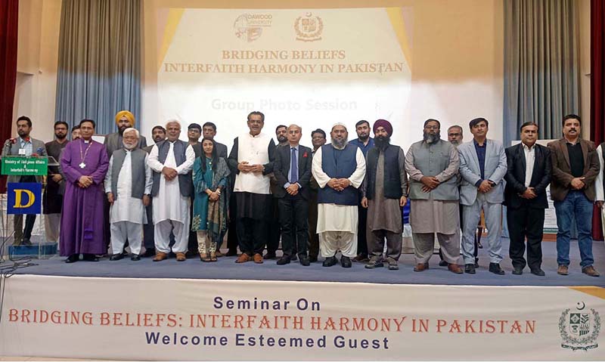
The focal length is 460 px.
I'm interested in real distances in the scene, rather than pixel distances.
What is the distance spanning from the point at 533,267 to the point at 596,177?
884mm

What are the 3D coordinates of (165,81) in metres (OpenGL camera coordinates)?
(-2.10, 1.52, -6.96)

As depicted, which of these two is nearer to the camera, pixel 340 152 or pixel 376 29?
pixel 340 152

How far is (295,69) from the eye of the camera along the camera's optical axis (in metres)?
6.84

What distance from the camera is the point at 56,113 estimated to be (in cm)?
721

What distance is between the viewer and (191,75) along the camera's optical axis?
687 cm

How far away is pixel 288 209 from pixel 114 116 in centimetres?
430

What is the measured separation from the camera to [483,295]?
3.25m

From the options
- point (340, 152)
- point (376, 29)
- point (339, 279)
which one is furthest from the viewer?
point (376, 29)

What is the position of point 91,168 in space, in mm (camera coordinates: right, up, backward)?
(-1940, 111, -4180)

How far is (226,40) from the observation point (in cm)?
686

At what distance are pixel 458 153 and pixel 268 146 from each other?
1696 mm

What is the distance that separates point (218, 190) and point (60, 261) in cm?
154

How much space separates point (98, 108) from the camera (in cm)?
721

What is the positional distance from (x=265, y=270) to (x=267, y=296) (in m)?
0.37

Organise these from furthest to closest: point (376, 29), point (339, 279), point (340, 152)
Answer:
point (376, 29), point (340, 152), point (339, 279)

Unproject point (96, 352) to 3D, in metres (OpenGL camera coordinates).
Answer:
(-1.49, -1.24, -3.29)

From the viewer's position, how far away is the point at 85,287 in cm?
337

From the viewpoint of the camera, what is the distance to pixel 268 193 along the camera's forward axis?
4180 millimetres

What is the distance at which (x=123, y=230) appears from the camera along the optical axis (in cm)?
425

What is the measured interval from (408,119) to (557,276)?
3.64m

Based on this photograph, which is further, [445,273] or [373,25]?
[373,25]

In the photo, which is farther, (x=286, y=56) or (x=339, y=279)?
(x=286, y=56)
